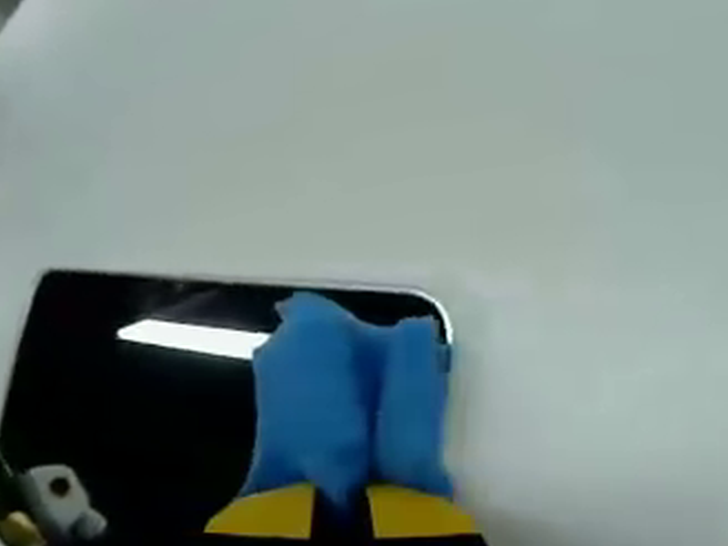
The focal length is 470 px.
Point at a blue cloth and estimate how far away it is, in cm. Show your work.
Pixel: (349, 393)
Endpoints: (257, 392), (442, 410)
Apparent span = √((442 − 257)² + (410 − 392)²) = 186 px
Actual span ≈ 4.8 cm
Distance from the camera = focal length × actual span ÷ apparent span = 470 × 4.8 ÷ 186 = 12.1 cm
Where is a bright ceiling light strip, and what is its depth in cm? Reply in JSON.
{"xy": [167, 334], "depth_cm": 18.1}
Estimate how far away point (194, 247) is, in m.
0.20
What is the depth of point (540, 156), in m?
0.15
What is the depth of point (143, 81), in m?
0.28
